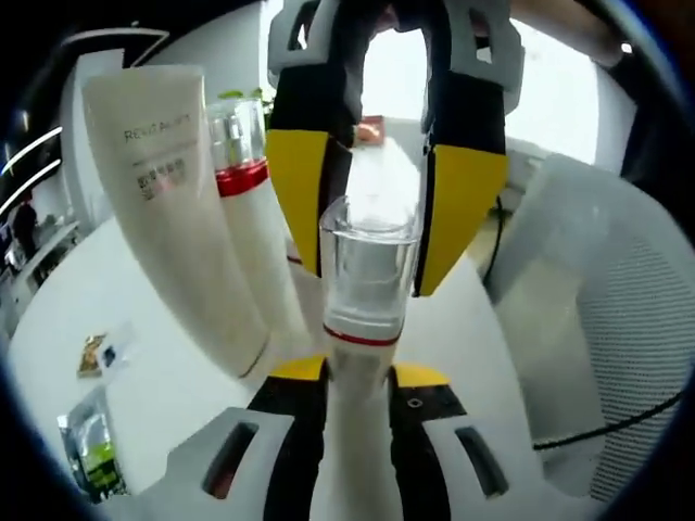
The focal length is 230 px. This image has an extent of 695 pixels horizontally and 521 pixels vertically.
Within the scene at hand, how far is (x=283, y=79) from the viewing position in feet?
0.173

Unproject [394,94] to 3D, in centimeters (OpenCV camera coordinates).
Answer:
(40.5, -159.4, 179.3)

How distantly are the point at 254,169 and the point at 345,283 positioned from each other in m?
0.081

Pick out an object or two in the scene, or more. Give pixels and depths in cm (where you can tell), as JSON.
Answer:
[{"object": "cream tube", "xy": [175, 206], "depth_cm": 6.4}, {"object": "white table", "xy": [152, 369]}, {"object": "slim white bottle", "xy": [367, 326], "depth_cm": 7.4}]

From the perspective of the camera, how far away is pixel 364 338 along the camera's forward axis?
7.8 centimetres

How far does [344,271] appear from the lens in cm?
6.7

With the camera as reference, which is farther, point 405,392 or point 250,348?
point 250,348

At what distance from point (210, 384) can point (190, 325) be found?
0.088 metres

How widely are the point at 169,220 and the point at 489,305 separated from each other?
242 millimetres

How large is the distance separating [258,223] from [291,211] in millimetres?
56

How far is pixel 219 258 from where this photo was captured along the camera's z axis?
0.090 meters

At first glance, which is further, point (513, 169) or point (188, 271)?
point (513, 169)

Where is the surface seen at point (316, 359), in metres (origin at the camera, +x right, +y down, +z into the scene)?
(-0.017, 0.047, 0.101)

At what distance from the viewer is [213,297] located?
87 millimetres

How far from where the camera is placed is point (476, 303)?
0.196 meters

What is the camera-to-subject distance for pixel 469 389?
0.421 feet

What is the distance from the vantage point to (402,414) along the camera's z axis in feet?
0.202

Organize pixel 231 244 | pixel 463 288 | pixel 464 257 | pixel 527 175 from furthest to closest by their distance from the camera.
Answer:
1. pixel 527 175
2. pixel 464 257
3. pixel 463 288
4. pixel 231 244
